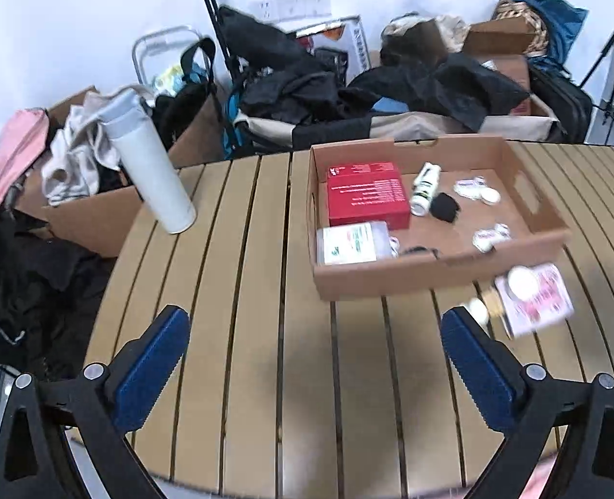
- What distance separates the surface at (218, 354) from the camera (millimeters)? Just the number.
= 316
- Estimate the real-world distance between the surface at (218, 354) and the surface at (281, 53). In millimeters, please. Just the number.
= 692
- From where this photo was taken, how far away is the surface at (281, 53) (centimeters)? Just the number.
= 63.6
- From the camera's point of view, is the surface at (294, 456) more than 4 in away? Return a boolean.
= true
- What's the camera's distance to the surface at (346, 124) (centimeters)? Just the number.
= 54.6
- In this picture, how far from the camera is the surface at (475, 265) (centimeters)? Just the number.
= 28.8
